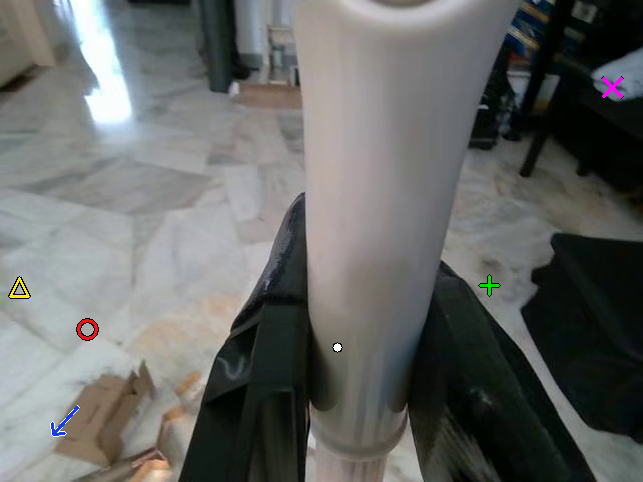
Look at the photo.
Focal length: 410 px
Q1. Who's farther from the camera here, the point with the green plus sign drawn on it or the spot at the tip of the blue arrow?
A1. the point with the green plus sign drawn on it

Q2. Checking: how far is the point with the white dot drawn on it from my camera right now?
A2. 0.070 m

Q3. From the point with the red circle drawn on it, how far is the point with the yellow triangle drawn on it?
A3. 0.250 m

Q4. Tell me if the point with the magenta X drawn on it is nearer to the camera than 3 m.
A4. yes

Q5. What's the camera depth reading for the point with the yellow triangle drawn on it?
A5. 1.019 m

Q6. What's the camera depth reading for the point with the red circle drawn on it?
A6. 0.939 m

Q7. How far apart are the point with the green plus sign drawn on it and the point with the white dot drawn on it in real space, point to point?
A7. 1.141 m

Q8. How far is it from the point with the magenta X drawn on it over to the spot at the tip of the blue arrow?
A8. 1.568 m

